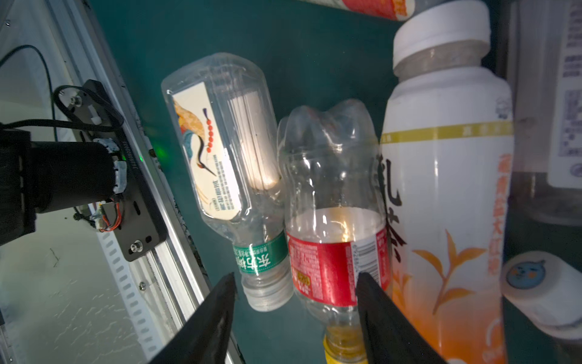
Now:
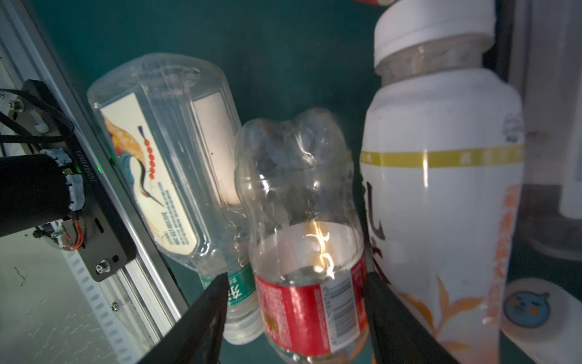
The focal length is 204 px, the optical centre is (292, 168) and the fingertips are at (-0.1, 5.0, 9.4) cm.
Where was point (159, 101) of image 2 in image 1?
[222, 89]
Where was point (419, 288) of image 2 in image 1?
[430, 243]
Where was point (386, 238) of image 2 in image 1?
[403, 203]
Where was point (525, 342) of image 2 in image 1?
[523, 301]
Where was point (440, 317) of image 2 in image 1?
[449, 266]
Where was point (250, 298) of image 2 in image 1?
[278, 267]
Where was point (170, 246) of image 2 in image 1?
[216, 212]
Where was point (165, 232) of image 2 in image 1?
[213, 199]
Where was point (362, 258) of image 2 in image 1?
[385, 228]
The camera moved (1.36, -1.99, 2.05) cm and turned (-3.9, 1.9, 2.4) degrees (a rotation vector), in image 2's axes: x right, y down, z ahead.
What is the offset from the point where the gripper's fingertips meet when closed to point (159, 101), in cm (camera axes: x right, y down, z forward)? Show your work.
In image 1: (222, 89)
Lens distortion: small
Without the rotation = (222, 89) rotated by (3.9, -1.9, -2.4) degrees = (208, 75)
Shift in x = 208 - 159 = 49 px
Pixels from centre = 208 - 292 = -84 px
Depth = (focal length * move right - pixels from centre * move ahead) / shift = (204 * 1.36 - (-84) * 2.05) / 49 = (277.44 - (-172.2)) / 49 = 449.64 / 49 = 9.2 cm
Right of the camera ~ -6.0 cm
Down from the camera ~ -2.8 cm
From the fingertips = (right, down, depth) - fingertips = (-6.0, -2.8, 9.2) - (-0.1, 5.0, 9.4) = (-5.9, -7.8, -0.2) cm
If I closed now, would that point be between the fingertips? no
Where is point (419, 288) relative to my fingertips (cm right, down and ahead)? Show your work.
In image 1: (430, 243)
Lens distortion: small
Without the rotation = (430, 243) rotated by (3.9, -1.9, -2.4) degrees = (420, 221)
Shift in y = 221 - 288 = -67 px
Pixels from centre = 221 - 168 = 53 px
Depth = (focal length * move down - pixels from centre * move ahead) / shift = (204 * (-1.99) - 53 * 2.05) / (-67) = (-405.96 - 108.65) / (-67) = -514.61 / (-67) = 7.7 cm
Right of the camera ~ 4.8 cm
Down from the camera ~ 4.3 cm
From the fingertips = (right, down, depth) - fingertips = (4.8, 4.3, 7.7) - (-0.1, 5.0, 9.4) = (4.9, -0.7, -1.7) cm
If I closed now, would that point be between the fingertips? maybe
